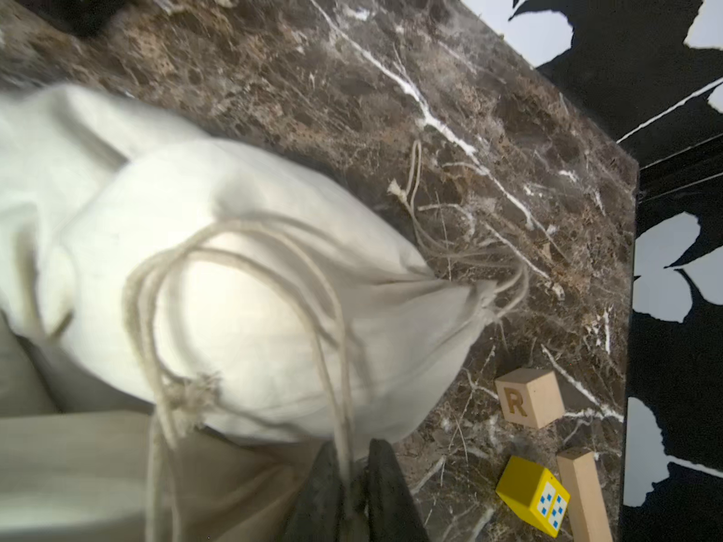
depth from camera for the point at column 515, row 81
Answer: 33.0 centimeters
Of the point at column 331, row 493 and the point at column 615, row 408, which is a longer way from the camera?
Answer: the point at column 615, row 408
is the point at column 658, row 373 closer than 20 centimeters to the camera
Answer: no
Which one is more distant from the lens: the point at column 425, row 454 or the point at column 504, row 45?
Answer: the point at column 504, row 45
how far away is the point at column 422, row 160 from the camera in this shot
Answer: 25.5 centimeters
